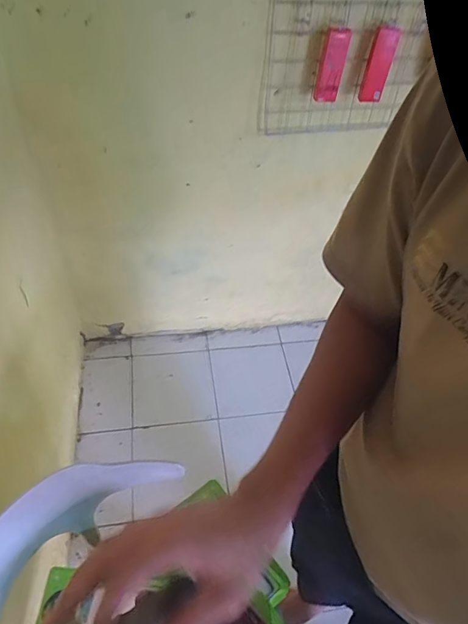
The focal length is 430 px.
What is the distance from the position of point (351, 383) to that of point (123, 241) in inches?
43.19

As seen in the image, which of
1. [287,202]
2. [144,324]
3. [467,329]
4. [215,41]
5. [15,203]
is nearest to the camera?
[467,329]

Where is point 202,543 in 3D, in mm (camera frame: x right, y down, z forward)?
(-22, 161, 301)

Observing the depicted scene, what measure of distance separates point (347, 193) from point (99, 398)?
106.1 cm

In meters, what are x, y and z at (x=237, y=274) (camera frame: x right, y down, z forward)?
(0.014, -0.134, 1.548)

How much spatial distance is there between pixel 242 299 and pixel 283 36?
34.93 inches

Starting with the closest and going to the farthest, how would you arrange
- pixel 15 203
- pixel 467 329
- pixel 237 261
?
pixel 467 329 → pixel 15 203 → pixel 237 261

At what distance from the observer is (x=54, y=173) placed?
1.15 m

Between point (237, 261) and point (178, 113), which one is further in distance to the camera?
point (237, 261)

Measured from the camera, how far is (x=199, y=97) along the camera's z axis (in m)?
1.11

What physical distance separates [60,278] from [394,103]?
1.11m

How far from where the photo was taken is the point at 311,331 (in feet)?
5.73

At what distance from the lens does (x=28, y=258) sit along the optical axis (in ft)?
4.25

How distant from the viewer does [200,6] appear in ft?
3.13

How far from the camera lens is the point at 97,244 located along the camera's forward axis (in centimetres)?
135.3

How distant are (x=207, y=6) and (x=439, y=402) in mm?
1020

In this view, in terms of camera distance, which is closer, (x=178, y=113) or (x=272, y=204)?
(x=178, y=113)

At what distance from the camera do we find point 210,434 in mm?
1457

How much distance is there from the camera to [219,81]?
1.12m

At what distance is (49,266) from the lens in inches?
53.18

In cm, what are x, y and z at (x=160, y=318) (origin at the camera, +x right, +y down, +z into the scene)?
(-27.5, 2.4, 162.7)

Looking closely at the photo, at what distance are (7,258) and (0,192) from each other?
0.733ft

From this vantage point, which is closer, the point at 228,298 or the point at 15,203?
the point at 15,203
